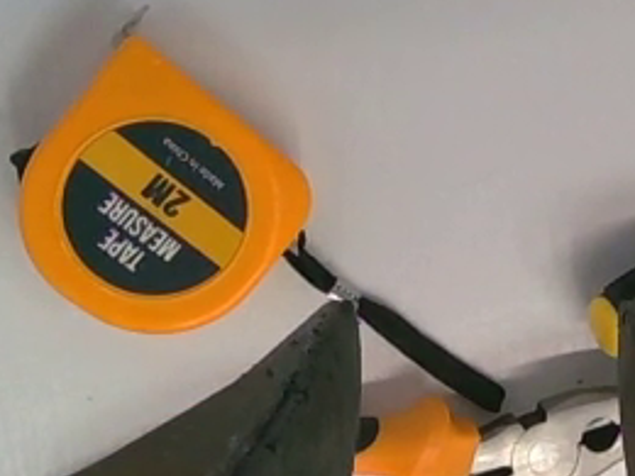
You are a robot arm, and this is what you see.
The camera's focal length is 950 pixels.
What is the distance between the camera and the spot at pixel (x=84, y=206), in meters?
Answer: About 0.227 m.
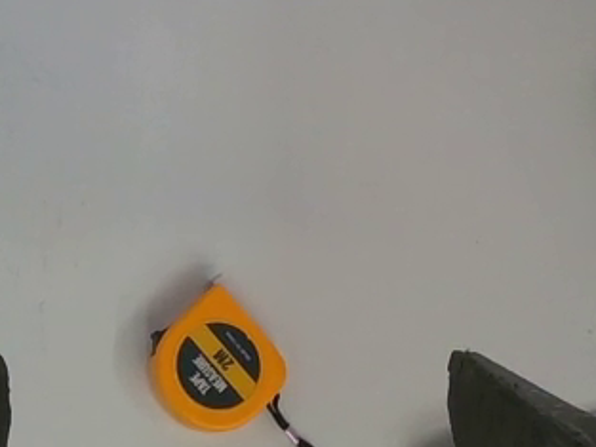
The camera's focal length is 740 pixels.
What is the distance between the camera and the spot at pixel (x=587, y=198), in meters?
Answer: About 0.480 m.
